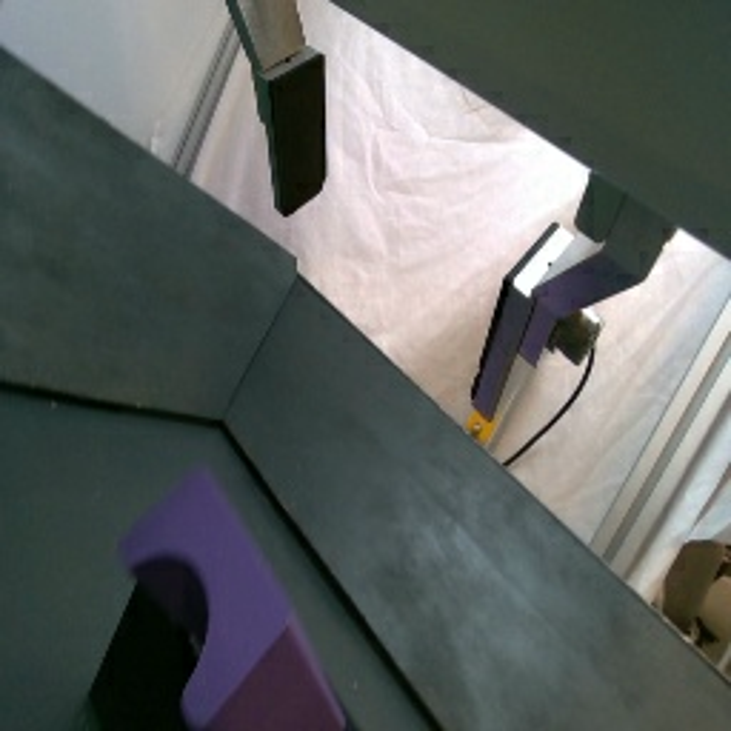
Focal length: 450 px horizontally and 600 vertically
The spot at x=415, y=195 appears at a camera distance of 0.682 m.
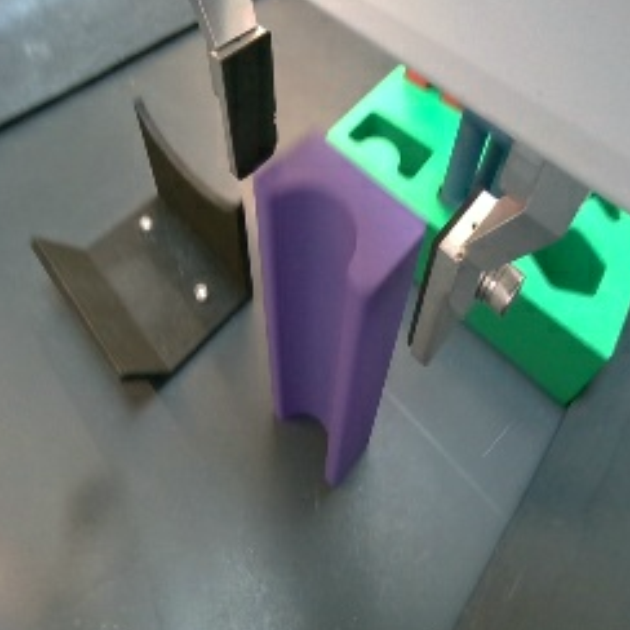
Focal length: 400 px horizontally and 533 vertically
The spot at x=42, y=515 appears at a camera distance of 0.239 m.
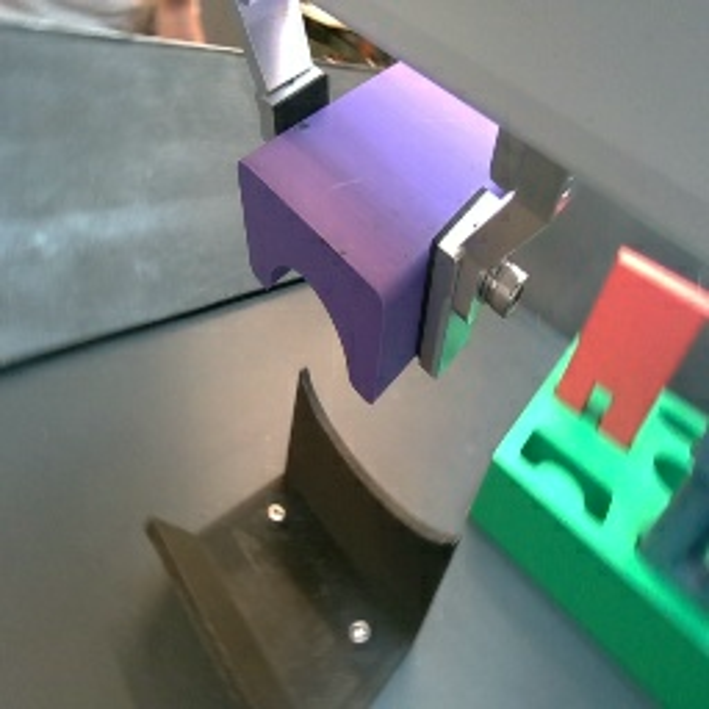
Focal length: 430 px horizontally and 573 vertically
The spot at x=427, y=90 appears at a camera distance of 0.144 m.
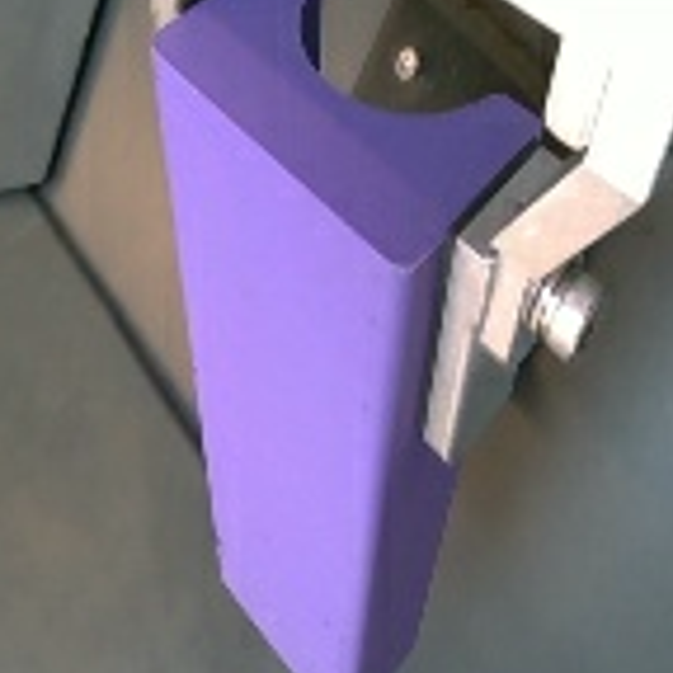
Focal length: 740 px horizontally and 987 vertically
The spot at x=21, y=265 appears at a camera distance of 0.463 m.
